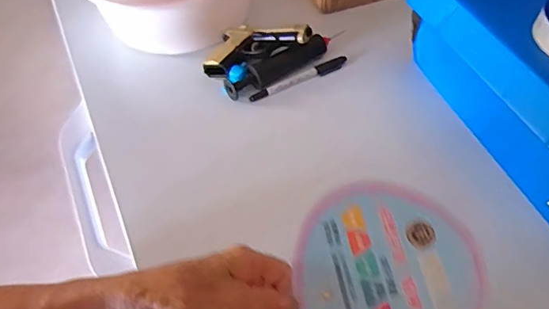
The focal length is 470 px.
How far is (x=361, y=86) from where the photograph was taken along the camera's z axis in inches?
22.91

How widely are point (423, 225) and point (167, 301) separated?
215 millimetres

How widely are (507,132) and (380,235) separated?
0.631 ft

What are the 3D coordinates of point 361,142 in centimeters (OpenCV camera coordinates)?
(10.3, -1.4, 55.3)

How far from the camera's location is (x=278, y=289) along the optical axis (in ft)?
1.225

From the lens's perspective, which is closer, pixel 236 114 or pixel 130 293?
pixel 130 293

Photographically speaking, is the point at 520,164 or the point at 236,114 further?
the point at 236,114

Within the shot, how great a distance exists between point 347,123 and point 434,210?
0.191 m

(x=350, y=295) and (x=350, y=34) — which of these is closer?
(x=350, y=295)

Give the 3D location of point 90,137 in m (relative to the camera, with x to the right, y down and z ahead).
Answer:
(-0.226, -0.021, 0.575)

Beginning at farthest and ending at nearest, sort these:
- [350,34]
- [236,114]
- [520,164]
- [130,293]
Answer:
[350,34], [236,114], [520,164], [130,293]

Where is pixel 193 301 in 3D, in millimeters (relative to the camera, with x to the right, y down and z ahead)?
(-57, 103, 326)

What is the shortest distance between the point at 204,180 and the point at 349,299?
0.216 metres

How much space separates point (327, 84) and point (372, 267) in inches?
10.69

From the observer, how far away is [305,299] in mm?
371

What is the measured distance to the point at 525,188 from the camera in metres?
0.463

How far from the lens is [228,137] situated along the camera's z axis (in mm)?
539

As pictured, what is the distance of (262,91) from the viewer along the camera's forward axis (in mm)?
565

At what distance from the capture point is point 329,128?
0.557m

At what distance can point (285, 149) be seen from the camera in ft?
1.745

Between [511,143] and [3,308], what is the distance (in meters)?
0.472

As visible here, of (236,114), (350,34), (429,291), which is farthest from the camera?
(350,34)

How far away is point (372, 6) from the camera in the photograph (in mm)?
656
